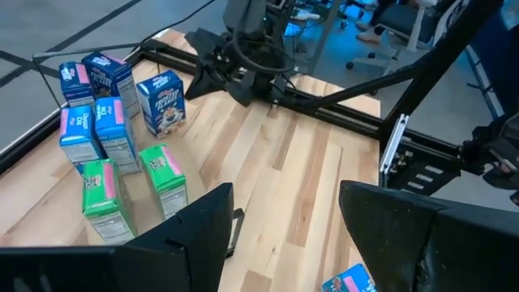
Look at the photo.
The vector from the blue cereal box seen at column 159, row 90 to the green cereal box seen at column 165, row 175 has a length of 19.2 cm.
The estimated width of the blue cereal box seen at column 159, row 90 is 8.3 cm.
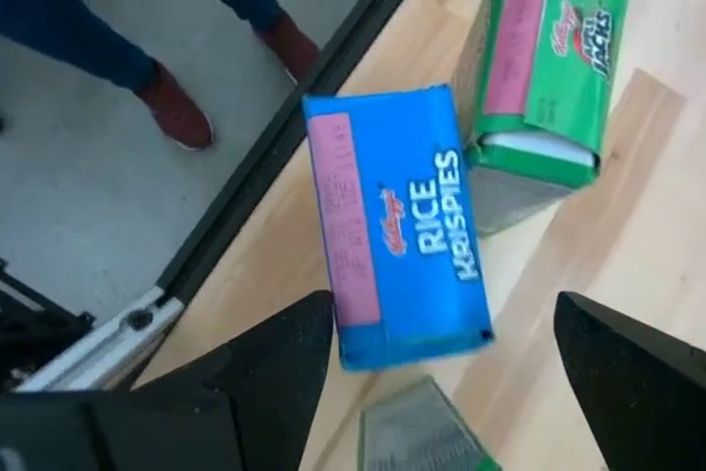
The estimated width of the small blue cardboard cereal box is 3.8 cm.
